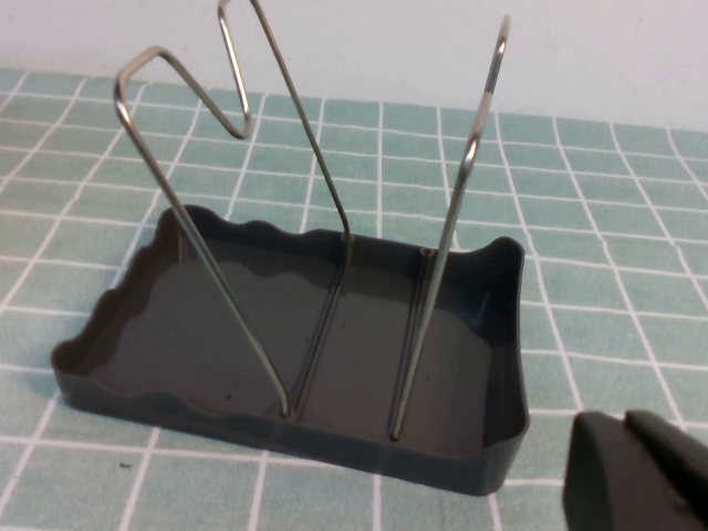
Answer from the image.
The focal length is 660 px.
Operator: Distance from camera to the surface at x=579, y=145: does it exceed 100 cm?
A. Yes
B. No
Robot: B
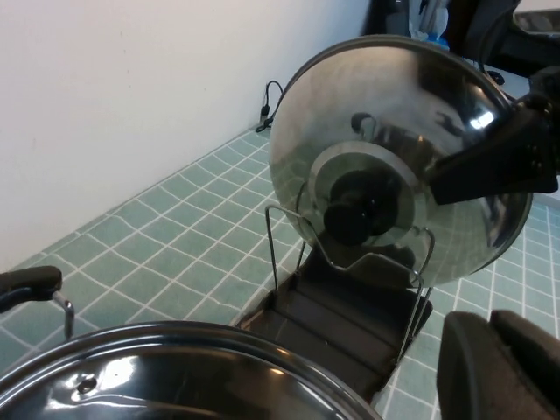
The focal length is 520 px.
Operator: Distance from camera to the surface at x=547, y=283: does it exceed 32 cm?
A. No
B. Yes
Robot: B
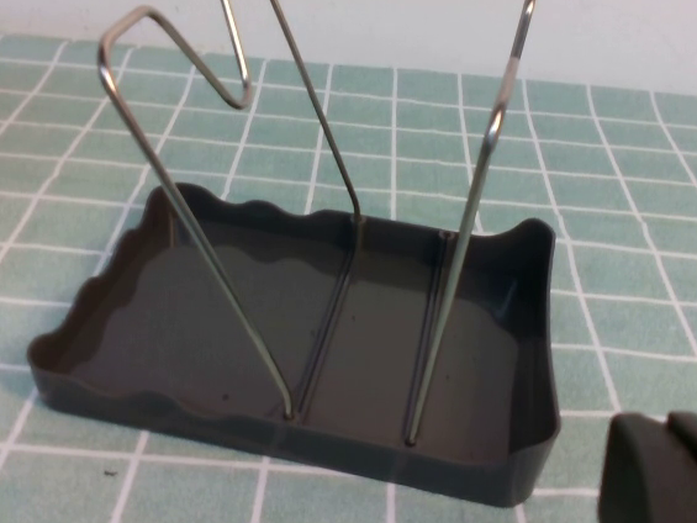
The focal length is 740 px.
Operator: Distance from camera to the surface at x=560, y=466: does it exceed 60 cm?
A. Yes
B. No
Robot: B
